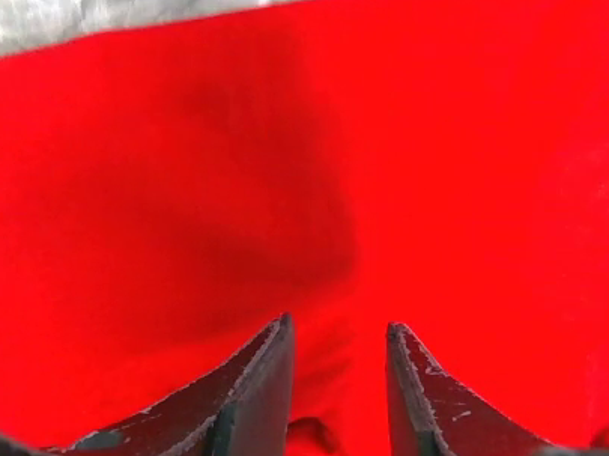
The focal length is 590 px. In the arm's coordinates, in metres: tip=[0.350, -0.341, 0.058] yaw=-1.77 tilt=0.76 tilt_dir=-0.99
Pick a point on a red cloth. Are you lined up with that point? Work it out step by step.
Red cloth: pixel (472, 163)
Spot straight below the gripper: (289, 296)
Offset right in the image ≈ 0.069 m
Offset up in the image ≈ 0.031 m
Image right, in the arm's axes = (cos(yaw), sin(yaw)) = (cos(-1.77), sin(-1.77)) = (-0.198, -0.980)
Image up, in the arm's axes = (-sin(yaw), cos(yaw)) = (0.980, -0.198)
Move = offset right × image right + offset up × image up = 0.069 × (-0.198, -0.980) + 0.031 × (0.980, -0.198) = (0.017, -0.074) m
Goal = tip + move = (0.350, -0.341) + (0.017, -0.074) = (0.367, -0.415) m
Distance to move = √(0.017² + (-0.074)²) = 0.076 m
Lined up (within 0.02 m)? 0.076 ≥ 0.02, so no
